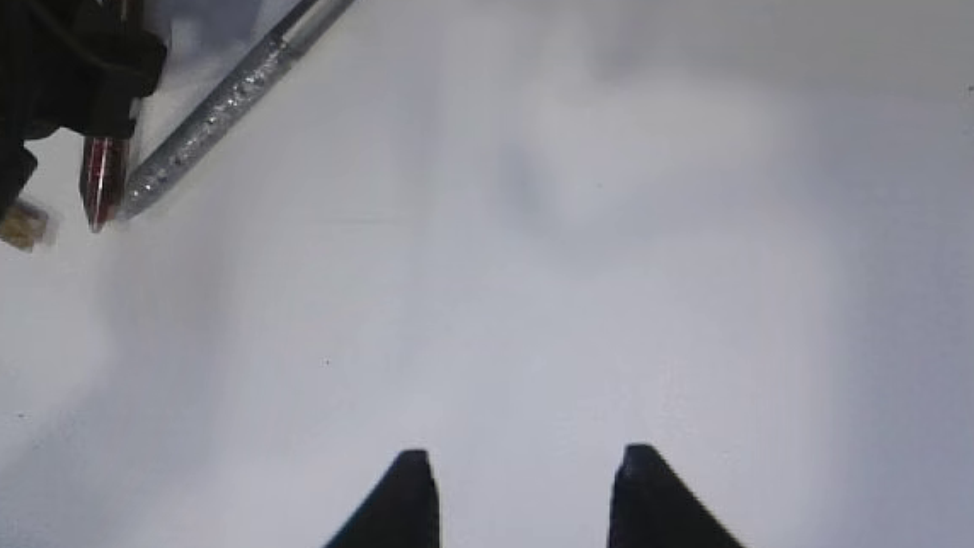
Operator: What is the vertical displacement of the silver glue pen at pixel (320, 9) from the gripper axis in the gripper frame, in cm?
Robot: 4.3 up
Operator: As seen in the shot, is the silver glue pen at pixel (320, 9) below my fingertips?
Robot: No.
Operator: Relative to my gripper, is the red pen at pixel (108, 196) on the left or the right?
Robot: left
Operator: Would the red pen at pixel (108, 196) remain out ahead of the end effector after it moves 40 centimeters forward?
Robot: No.
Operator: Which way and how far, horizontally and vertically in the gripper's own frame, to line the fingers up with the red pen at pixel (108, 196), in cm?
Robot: 15.8 left / 2.8 down
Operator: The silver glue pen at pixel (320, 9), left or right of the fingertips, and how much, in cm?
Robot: 6.7 left
